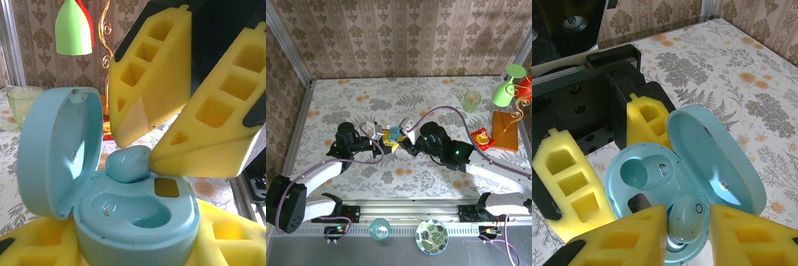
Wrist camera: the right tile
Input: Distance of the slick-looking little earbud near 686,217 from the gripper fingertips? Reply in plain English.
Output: roughly 4 mm
